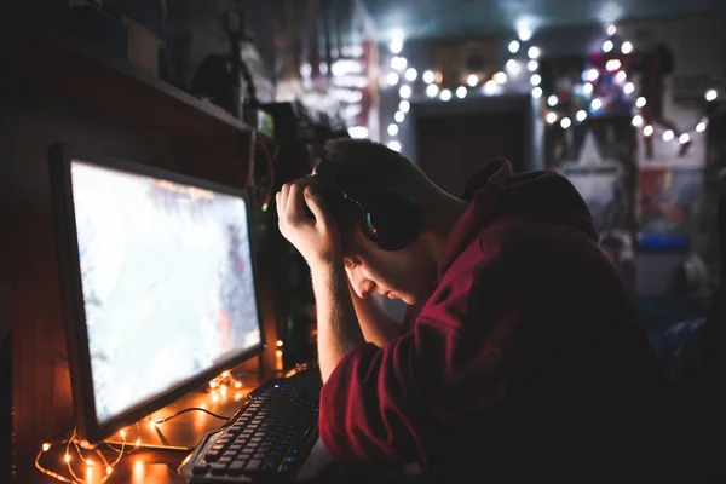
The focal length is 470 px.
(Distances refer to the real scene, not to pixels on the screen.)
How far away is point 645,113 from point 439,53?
5.13 ft

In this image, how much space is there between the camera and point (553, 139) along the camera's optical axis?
3.56 meters

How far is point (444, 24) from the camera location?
3510 mm

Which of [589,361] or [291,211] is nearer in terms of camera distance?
[589,361]

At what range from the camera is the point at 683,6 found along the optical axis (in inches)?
130

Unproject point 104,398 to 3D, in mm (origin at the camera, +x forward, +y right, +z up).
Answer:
(628, -342, -208)

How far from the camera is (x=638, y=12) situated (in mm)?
3367

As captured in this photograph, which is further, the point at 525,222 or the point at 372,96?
the point at 372,96

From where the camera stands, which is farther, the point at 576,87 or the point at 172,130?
the point at 576,87

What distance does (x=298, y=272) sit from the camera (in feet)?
4.40

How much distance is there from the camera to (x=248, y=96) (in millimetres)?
1635

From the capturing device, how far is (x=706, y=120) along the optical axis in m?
3.38

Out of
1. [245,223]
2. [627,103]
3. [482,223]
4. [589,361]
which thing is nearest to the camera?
[589,361]

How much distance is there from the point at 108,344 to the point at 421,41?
3.63m

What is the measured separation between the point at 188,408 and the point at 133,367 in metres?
0.27

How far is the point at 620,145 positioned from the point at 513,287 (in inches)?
135

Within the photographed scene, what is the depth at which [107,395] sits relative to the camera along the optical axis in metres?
0.63

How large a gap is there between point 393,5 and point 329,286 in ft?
9.38

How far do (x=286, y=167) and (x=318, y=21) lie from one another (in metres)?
1.97

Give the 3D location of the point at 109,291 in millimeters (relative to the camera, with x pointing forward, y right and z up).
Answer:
(670, -359, -69)

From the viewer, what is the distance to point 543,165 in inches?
141

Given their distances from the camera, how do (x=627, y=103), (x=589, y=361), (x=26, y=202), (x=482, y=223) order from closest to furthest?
(x=589, y=361)
(x=482, y=223)
(x=26, y=202)
(x=627, y=103)

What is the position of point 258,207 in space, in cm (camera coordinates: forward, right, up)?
(134, -30, 10)
